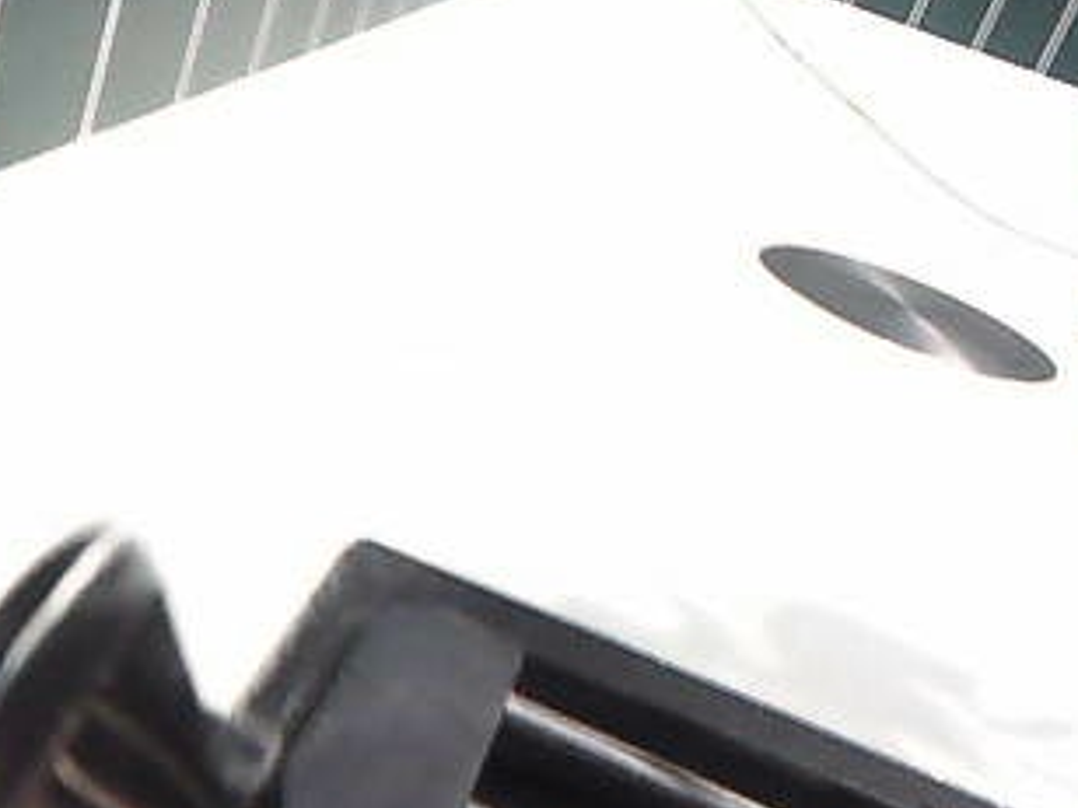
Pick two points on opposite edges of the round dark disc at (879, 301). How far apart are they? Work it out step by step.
Actual size ≈ 16.2 cm
Edge pixels: (765, 252), (1051, 375)
Size in the image = sqrt((1051 - 765)^2 + (375 - 252)^2) = 311 px
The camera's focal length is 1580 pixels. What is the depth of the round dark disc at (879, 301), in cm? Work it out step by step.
Depth = focal length * actual size / size in the image = 1580 * 16.2 / 311 = 82.3 cm
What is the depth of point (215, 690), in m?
0.342
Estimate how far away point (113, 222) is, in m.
0.481
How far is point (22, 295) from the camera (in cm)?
43.7
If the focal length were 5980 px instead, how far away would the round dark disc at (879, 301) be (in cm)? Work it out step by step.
Depth = focal length * actual size / size in the image = 5980 * 16.2 / 311 = 311.5 cm
